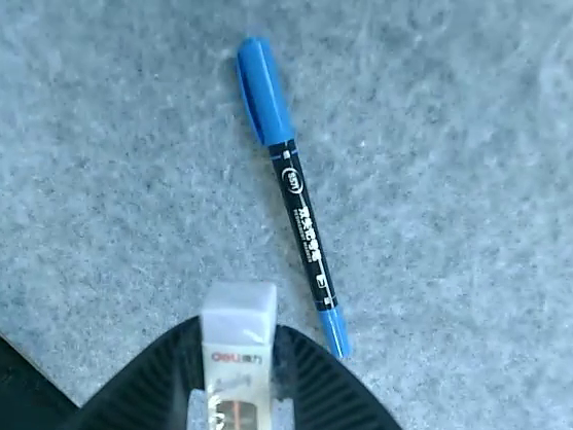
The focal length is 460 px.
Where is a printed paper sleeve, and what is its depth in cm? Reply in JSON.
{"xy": [240, 396], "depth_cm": 11.7}
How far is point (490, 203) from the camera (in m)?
0.200
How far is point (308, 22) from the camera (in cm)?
18.1
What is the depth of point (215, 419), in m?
0.120
